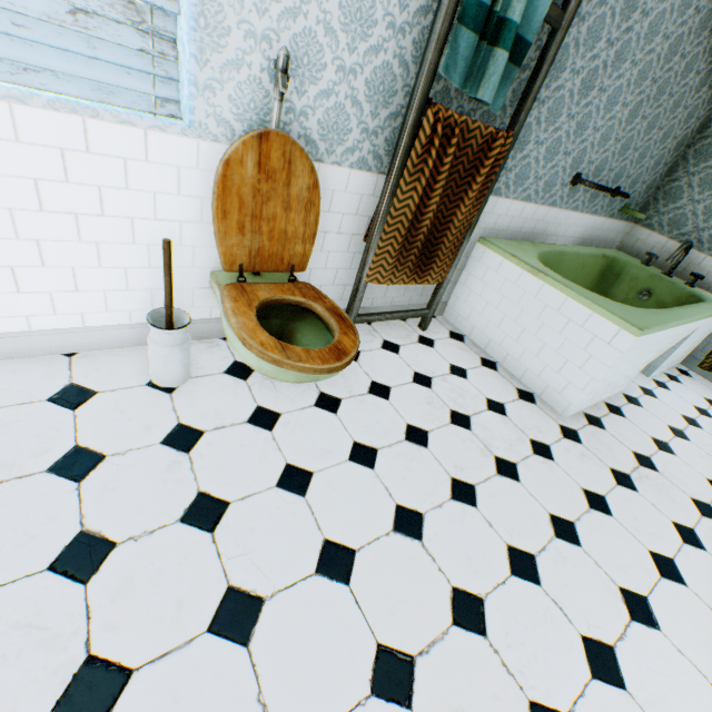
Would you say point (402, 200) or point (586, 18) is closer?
point (402, 200)

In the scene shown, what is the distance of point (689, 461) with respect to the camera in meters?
2.80

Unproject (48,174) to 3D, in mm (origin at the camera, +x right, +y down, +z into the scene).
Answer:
(-1267, -749, 1466)

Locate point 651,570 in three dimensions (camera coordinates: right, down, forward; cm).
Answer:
(156, 113, 188)

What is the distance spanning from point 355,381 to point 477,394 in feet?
3.22

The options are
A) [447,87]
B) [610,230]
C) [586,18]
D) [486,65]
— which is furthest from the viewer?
[610,230]

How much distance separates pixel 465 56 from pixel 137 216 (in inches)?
73.5

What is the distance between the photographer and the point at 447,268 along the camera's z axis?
9.40 feet

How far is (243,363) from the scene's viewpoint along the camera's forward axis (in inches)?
89.3

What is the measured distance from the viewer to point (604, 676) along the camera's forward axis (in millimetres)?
1415

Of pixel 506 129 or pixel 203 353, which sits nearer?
pixel 203 353

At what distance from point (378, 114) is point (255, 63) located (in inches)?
28.6

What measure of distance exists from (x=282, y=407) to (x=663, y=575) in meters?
2.23

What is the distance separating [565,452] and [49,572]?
278 cm

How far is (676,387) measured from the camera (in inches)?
152

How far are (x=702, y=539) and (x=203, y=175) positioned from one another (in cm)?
352

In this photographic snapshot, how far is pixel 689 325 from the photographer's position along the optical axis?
3139 millimetres

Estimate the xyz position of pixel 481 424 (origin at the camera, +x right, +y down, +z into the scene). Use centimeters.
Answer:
(86, 47, 245)

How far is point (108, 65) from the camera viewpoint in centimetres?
140

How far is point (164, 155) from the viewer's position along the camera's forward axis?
1628mm

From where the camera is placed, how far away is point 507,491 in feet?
6.68

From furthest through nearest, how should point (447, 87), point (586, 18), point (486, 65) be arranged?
1. point (586, 18)
2. point (447, 87)
3. point (486, 65)

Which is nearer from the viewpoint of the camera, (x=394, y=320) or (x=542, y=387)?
(x=542, y=387)
